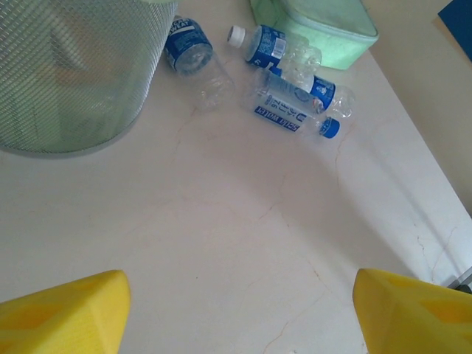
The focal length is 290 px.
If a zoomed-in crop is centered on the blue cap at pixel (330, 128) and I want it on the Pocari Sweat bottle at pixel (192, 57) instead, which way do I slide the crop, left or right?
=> Left
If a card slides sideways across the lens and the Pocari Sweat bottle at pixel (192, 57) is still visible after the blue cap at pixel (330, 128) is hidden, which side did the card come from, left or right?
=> Right
